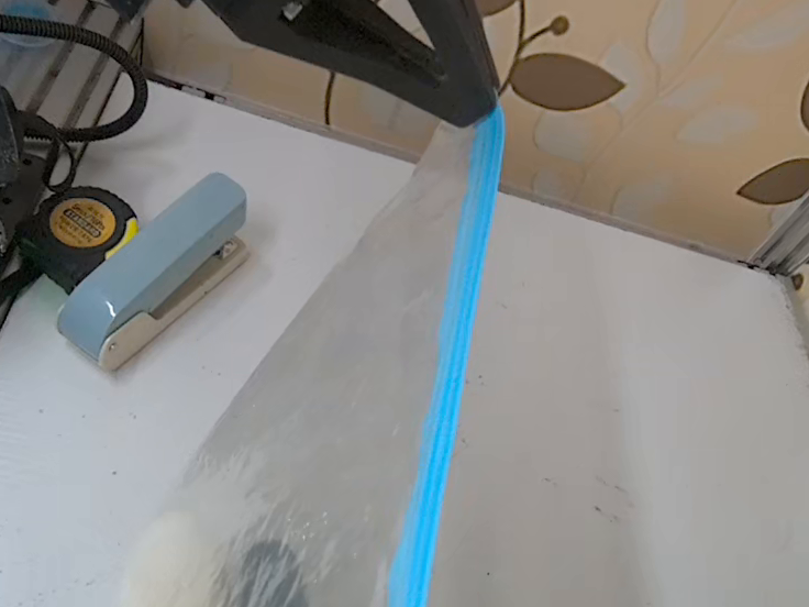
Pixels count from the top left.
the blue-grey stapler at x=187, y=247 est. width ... 6.2 centimeters
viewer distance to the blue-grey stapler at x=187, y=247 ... 49.1 centimeters
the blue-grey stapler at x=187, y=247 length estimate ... 14.7 centimeters
